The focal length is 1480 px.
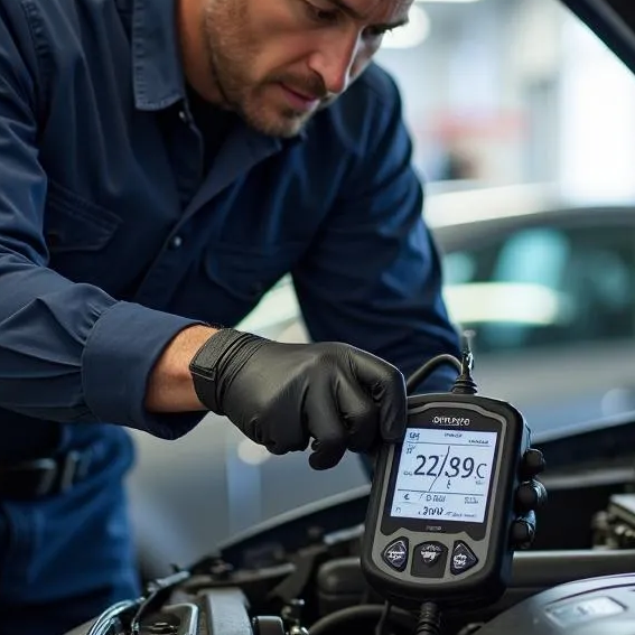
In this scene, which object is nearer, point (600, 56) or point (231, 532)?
point (231, 532)

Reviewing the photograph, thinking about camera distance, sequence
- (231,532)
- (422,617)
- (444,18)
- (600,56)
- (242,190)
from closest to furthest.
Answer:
(422,617), (242,190), (231,532), (600,56), (444,18)

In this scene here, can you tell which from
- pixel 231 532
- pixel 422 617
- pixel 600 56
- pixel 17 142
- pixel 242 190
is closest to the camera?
pixel 422 617

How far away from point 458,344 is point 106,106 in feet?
2.00

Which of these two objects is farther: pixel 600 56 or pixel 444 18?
pixel 444 18

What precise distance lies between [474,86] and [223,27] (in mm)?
13628

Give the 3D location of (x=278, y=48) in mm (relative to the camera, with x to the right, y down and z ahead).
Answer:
(-45, -308, 1692)

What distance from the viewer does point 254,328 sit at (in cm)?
371

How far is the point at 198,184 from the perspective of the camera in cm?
185

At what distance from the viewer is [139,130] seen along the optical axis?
1.80 m

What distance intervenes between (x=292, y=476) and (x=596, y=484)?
1713mm

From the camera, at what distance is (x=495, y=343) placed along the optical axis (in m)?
3.90

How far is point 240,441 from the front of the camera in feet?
11.3

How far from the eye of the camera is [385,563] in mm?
1346

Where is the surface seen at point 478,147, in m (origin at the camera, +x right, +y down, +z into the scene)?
(1.51, -1.59, 13.85)

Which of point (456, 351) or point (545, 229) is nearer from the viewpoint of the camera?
point (456, 351)

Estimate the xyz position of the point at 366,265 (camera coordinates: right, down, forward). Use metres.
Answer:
(0.07, -0.07, 2.02)

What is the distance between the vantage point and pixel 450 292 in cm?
389

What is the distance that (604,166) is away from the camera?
1299 cm

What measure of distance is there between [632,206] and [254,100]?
2.51m

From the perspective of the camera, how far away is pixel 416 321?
2.00 meters

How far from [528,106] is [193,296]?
12689 mm

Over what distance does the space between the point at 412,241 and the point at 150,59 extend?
0.48 metres
